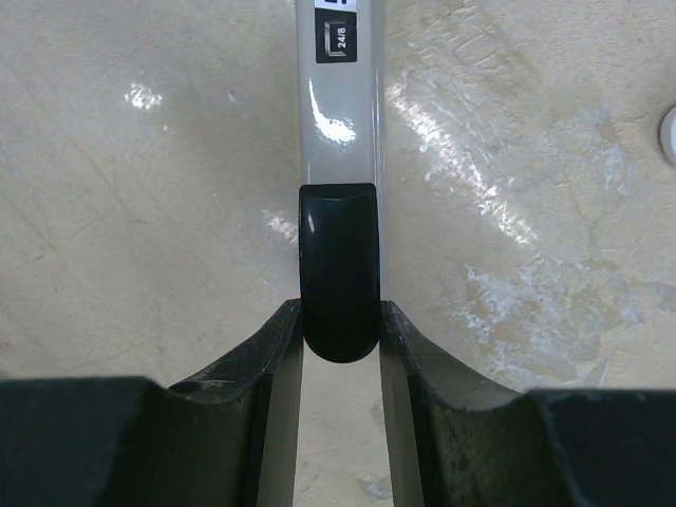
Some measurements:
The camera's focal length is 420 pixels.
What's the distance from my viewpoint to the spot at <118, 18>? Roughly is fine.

16 centimetres

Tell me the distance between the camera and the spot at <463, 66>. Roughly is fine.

17 centimetres

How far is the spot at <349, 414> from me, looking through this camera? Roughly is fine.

22 centimetres

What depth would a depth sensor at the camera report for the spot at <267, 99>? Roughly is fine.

17 centimetres

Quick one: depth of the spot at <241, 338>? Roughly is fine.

21 centimetres

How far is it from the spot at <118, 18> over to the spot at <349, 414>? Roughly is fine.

21 centimetres

